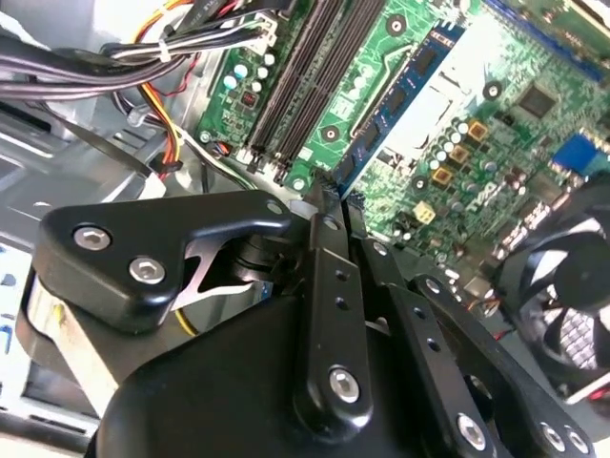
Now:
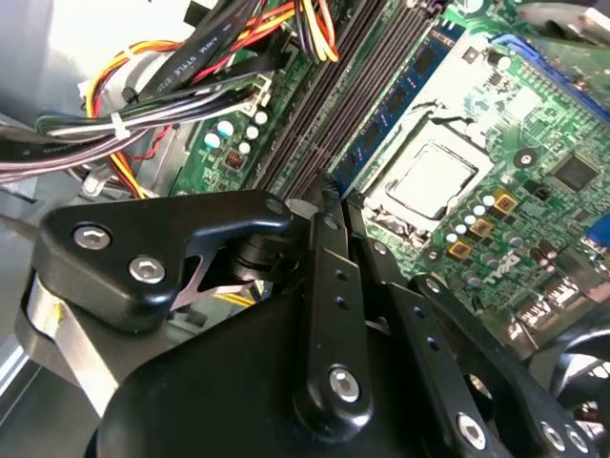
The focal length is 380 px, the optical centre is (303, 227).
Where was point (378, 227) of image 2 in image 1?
[372, 160]
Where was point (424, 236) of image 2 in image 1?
[411, 164]
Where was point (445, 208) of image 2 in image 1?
[427, 137]
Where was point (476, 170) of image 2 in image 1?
[450, 101]
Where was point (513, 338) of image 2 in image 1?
[497, 259]
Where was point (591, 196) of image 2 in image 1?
[553, 123]
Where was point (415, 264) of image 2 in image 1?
[405, 193]
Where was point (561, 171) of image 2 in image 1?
[525, 100]
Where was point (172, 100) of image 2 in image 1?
[202, 30]
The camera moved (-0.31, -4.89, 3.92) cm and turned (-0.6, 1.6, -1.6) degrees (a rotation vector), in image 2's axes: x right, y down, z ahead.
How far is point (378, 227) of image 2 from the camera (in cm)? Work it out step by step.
Match in image 1: (372, 160)
Lens distortion: small
Corrected for the turn = (372, 160) rotated by (0.6, -1.6, 1.6) degrees = (363, 158)
Disparity in y = 158 - 227 = -69 px
Pixels from centre = 158 - 227 = -69 px
Depth = (focal length × move down - pixels from centre × move ahead) / disparity = (380 × (-4.89) - (-69) × 3.92) / (-69) = (-1858.2 - (-270.48)) / (-69) = -1587.72 / (-69) = 23.0 cm
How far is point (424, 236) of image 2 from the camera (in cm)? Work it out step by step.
Match in image 1: (411, 164)
Lens distortion: small
Corrected for the turn = (411, 164) rotated by (0.6, -1.6, 1.6) degrees = (402, 163)
Disparity in y = 163 - 236 = -73 px
Pixels from centre = 163 - 227 = -64 px
Depth = (focal length × move down - pixels from centre × move ahead) / disparity = (380 × (-4.89) - (-64) × 3.92) / (-73) = (-1858.2 - (-250.88)) / (-73) = -1607.32 / (-73) = 22.0 cm
